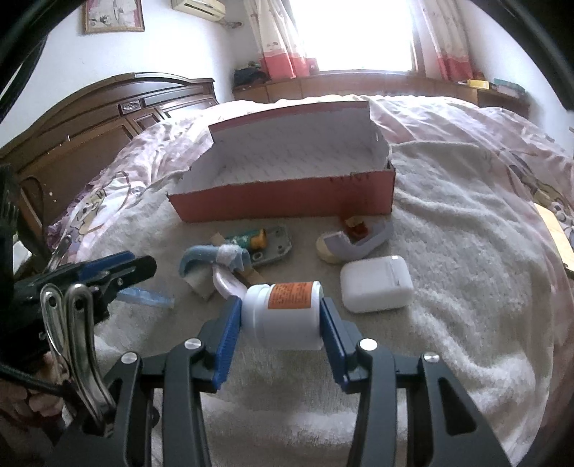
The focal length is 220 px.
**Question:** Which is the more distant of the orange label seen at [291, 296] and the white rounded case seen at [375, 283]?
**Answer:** the white rounded case

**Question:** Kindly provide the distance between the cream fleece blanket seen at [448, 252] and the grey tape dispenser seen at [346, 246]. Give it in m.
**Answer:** 0.107 m

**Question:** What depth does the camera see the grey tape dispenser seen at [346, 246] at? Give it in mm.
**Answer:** 166 mm

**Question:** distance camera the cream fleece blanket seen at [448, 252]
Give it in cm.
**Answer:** 16.0 cm

